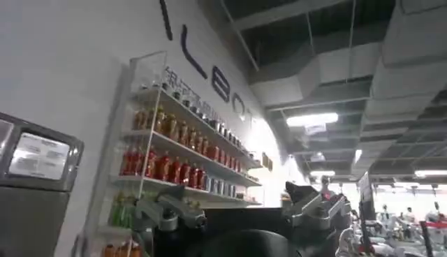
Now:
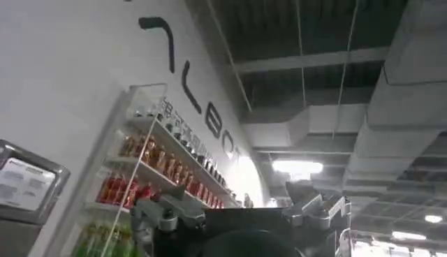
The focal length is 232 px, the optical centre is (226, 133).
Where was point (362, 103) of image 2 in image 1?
[376, 42]
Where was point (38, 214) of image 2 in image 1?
[63, 182]
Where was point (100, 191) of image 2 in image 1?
[121, 164]
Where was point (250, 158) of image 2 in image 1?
[263, 118]
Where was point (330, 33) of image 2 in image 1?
out of view
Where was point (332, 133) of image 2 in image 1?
[346, 80]
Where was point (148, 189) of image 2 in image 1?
[166, 158]
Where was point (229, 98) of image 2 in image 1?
[233, 58]
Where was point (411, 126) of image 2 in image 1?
[432, 58]
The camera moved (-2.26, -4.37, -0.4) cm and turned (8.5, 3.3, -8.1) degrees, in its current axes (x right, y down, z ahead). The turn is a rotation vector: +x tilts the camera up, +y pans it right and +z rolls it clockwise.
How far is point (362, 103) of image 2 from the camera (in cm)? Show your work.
Match in image 1: (376, 42)
Lens distortion: small
Without the rotation = (376, 42) rotated by (-8.5, -3.3, 8.1) degrees = (361, 101)
Parallax in y = 101 − 103 = -2 px, too small to triangulate
Depth by eye ≈ 421.0 cm
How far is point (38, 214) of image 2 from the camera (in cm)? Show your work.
Match in image 1: (63, 182)
Lens distortion: small
Without the rotation = (63, 182) rotated by (-8.5, -3.3, 8.1) degrees = (27, 195)
Parallax in y = 195 − 214 = -19 px
Pixels from centre = 195 − 133 = 62 px
Depth = (focal length × move down − pixels from centre × move ahead) ÷ parallax = (232 × (-4.37) − 62 × (-0.4)) ÷ (-19) = (-1013.84 − (-24.8)) ÷ (-19) = -989.04 ÷ (-19) = 52.1 cm
